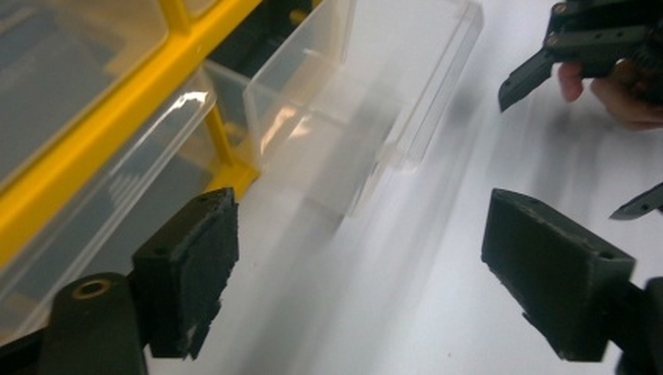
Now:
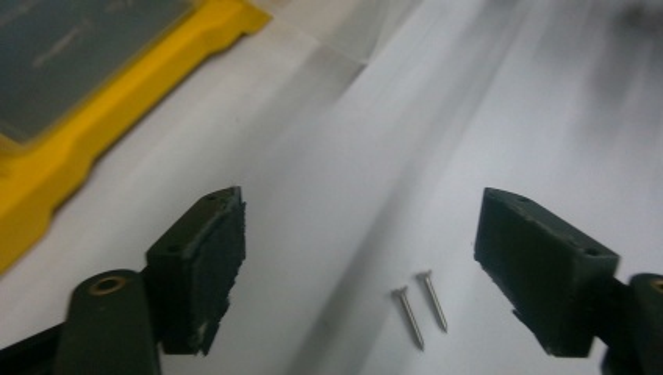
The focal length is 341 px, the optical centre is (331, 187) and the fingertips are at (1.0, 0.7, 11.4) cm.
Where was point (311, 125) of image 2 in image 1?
[314, 264]
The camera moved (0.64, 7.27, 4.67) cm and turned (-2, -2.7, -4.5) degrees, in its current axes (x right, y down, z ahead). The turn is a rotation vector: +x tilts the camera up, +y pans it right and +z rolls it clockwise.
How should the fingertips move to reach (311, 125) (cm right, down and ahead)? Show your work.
Match in image 1: (314, 264)
Lens distortion: small
With the camera's turn undone = (314, 264) rotated by (2, 2.7, 4.5) degrees = (325, 251)
Disparity in y = 251 − 125 = 126 px
Pixels from centre = 251 − 187 = 64 px
Depth = (focal length × move down − pixels from centre × move ahead) / disparity = (341 × 7.27 − 64 × 4.67) / 126 = (2479.07 − 298.88) / 126 = 2180.19 / 126 = 17.3 cm
Right of the camera = (x − centre x) × depth / focal length = (311 − 331) × 17.3 / 341 = -1.0 cm
Down from the camera = (y − centre y) × depth / focal length = (125 − 187) × 17.3 / 341 = -3.1 cm
Offset = (right, down, depth) − fingertips = (-1.0, -3.1, 17.3) − (1.0, 0.7, 11.4) = (-2.0, -3.8, 5.9) cm
Between the fingers? no
